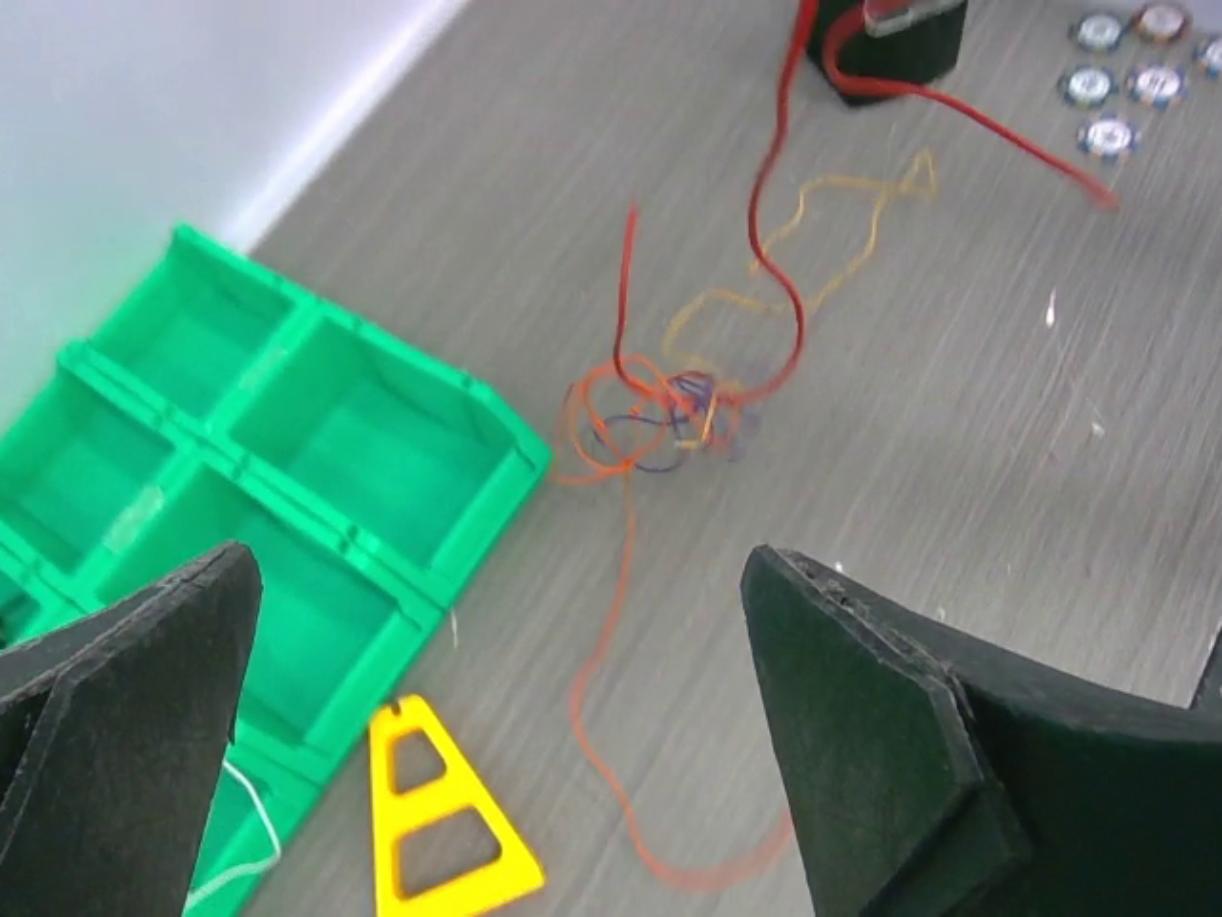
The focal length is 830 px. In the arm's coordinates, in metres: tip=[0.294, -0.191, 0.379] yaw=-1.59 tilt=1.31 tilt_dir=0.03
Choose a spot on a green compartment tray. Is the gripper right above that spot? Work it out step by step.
Green compartment tray: pixel (245, 421)
Where the gripper would land: (629, 756)
Error right in the picture: about -0.229 m
Error up in the picture: about 0.199 m
Picture right, in the arm's axes = (cos(yaw), sin(yaw)) = (cos(-1.59), sin(-1.59)) = (-0.019, -1.000)
Picture up, in the arm's axes = (-sin(yaw), cos(yaw)) = (1.000, -0.019)
Move = error right * picture right + error up * picture up = -0.229 * (-0.019, -1.000) + 0.199 * (1.000, -0.019) = (0.203, 0.225) m
Target = tip + move = (0.294, -0.191) + (0.203, 0.225) = (0.497, 0.034) m
Distance to move = sqrt(0.203^2 + 0.225^2) = 0.303 m
Lined up (within 0.02 m)? 0.303 >= 0.02, so no
